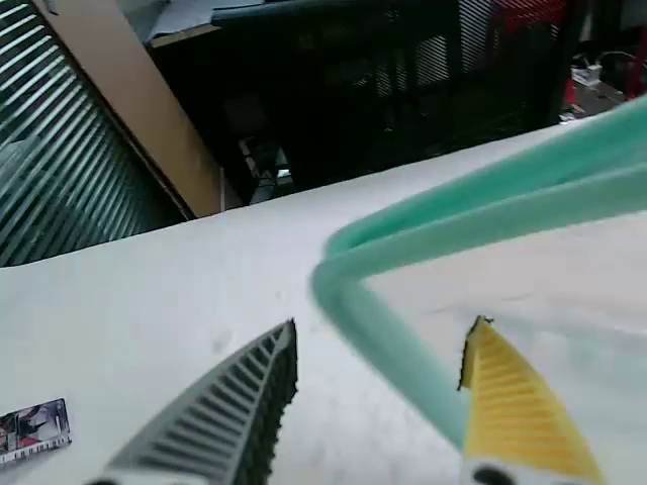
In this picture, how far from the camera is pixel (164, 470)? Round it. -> About 3 in
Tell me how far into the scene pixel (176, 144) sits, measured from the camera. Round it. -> About 54 in
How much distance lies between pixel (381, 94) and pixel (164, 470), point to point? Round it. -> About 25 in
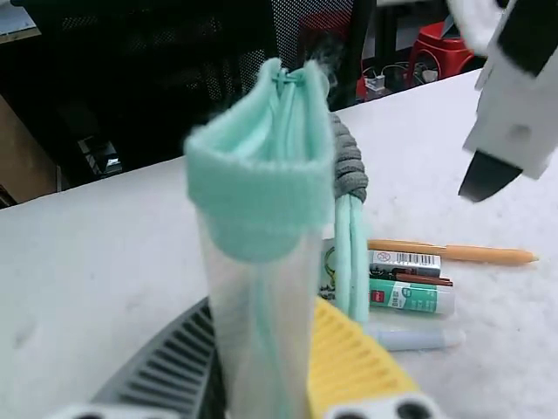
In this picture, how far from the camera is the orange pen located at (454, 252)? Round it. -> About 13 in
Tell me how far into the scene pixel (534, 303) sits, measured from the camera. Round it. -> About 12 in
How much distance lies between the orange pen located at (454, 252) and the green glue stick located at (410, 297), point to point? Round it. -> About 3 in
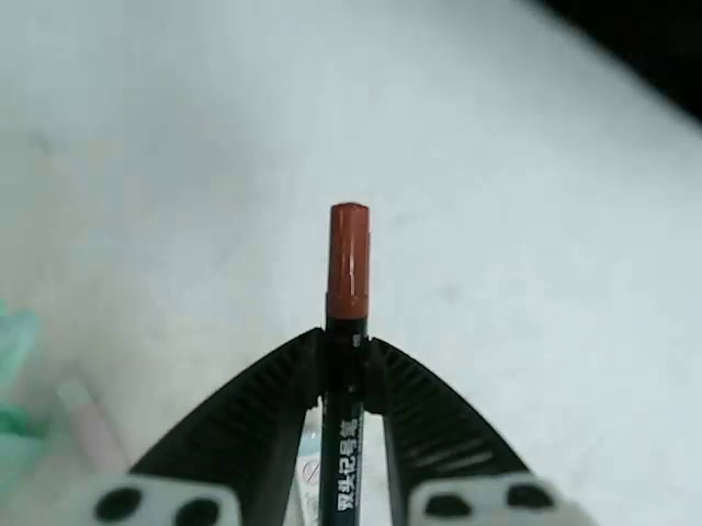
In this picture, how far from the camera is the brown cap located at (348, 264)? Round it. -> About 5 in
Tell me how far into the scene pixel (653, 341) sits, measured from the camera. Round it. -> About 12 in
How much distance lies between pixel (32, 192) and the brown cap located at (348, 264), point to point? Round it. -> About 8 in
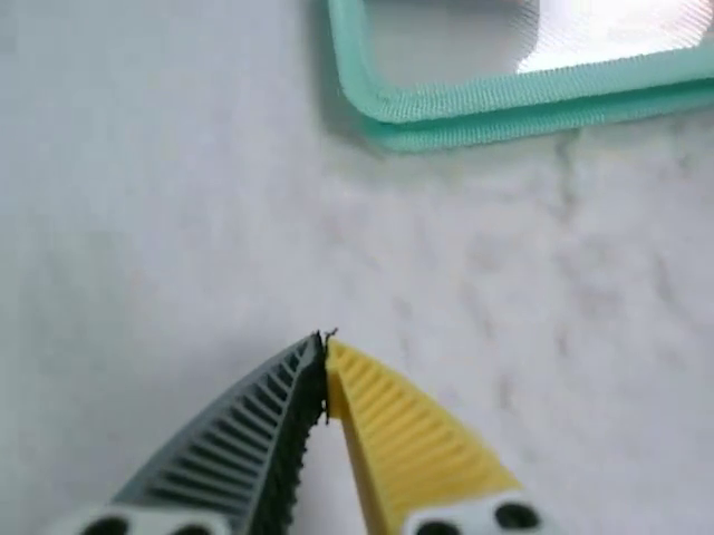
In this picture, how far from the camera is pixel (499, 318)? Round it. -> About 7 in
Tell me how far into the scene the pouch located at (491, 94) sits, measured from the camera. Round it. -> About 8 in
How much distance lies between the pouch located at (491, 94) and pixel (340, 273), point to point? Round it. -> About 4 in
